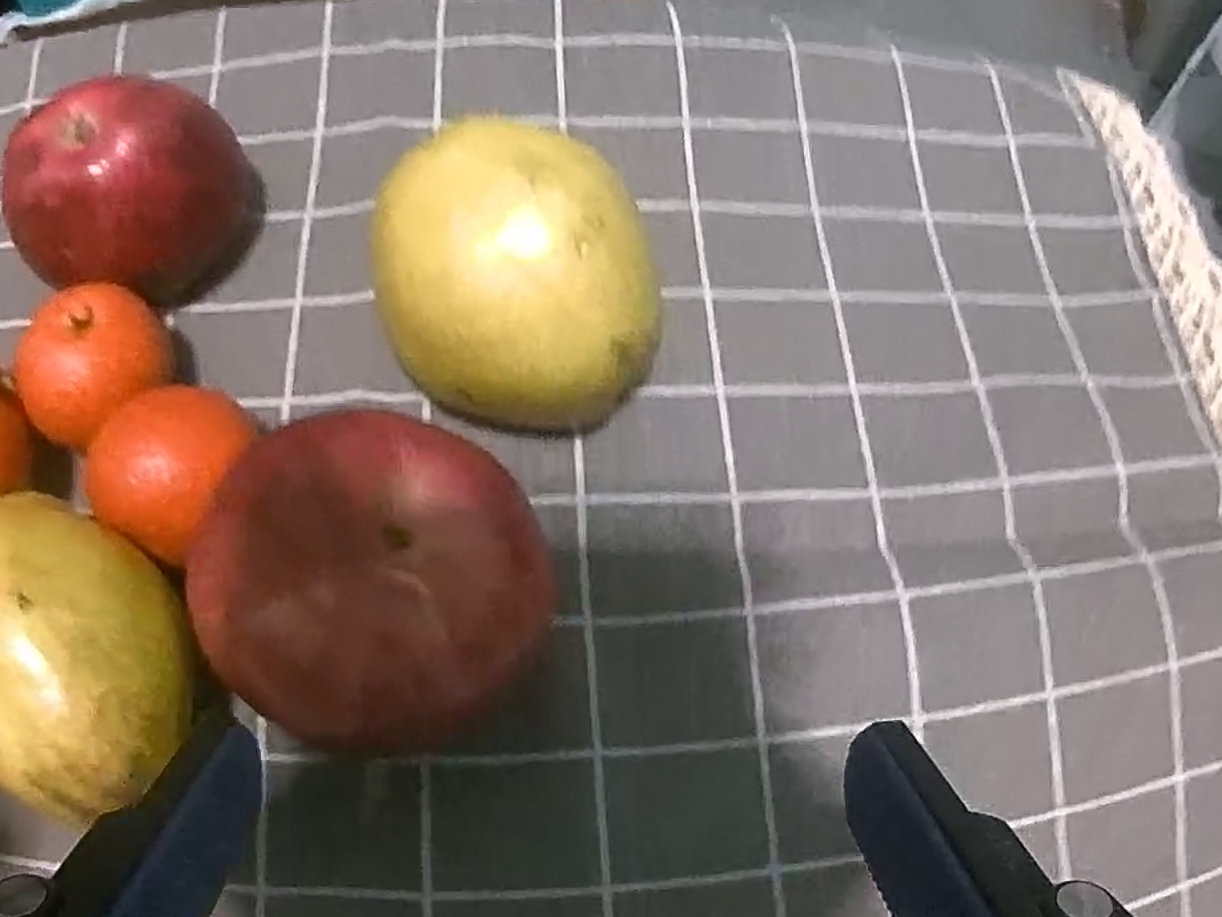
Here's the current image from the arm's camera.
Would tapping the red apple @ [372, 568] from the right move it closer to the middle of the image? No.
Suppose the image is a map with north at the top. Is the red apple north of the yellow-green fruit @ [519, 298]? No.
